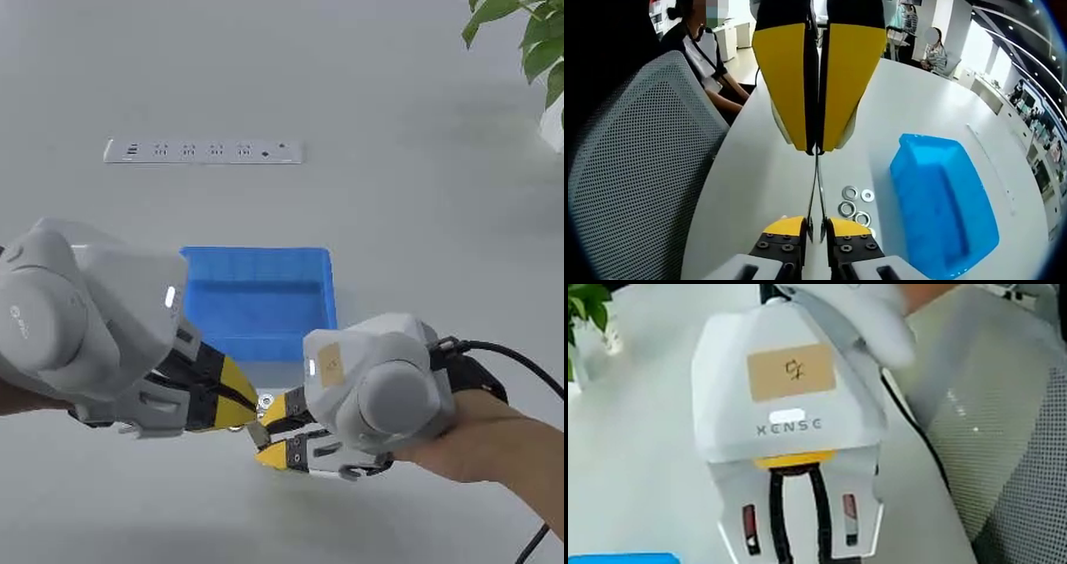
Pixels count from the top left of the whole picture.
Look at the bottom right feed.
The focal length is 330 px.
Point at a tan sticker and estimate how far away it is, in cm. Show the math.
Pixel: (791, 373)
Edge pixels: (750, 377), (834, 366)
Size in pixels = √((834 - 750)² + (377 - 366)²) = 85 px
Real size ≈ 2.4 cm
Distance from the camera = focal length × real size / size in pixels = 330 × 2.4 / 85 = 9.3 cm
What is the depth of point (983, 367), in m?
0.295
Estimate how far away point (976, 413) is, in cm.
30.7
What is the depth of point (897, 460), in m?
0.325
